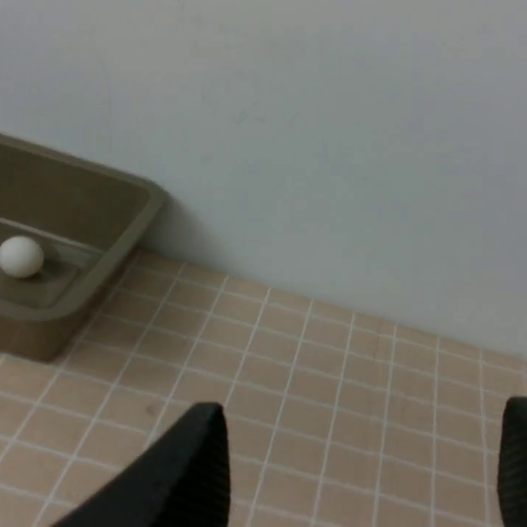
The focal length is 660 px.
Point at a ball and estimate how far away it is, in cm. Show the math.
Position in the image: (19, 251)
Edge pixels: (20, 236), (20, 277)
Size in pixels = 277 - 236 = 41 px
Physical size ≈ 4.0 cm
Depth = focal length · physical size / size in pixels = 660 · 4.0 / 41 = 64.4 cm
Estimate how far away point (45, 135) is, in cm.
67.1
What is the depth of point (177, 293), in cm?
69.2
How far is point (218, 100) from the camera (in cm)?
61.6
